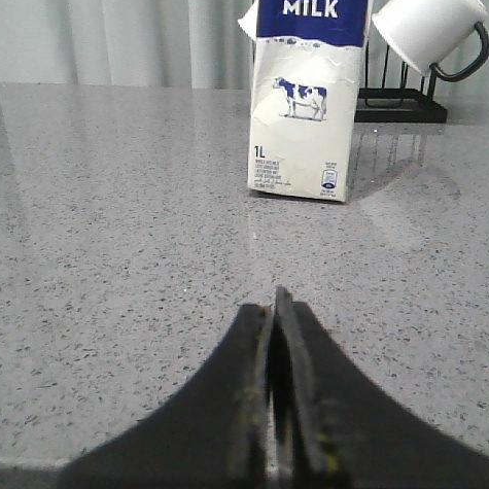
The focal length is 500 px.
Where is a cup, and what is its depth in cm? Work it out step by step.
Location: (422, 26)
Opposite edges: (384, 38), (488, 38)
Size in pixels = 488 - 384 = 104 px
Actual size ≈ 10.6 cm
Distance = focal length * actual size / size in pixels = 500 * 10.6 / 104 = 51.0 cm
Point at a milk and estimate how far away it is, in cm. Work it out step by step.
Location: (310, 36)
Opposite edges: (253, 90), (356, 98)
Size in pixels = sqrt((356 - 253)^2 + (98 - 90)^2) = 103 px
Actual size ≈ 7.1 cm
Distance = focal length * actual size / size in pixels = 500 * 7.1 / 103 = 34.5 cm
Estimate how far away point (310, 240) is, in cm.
32.0
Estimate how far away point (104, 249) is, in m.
0.305
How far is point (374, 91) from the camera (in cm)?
69.4
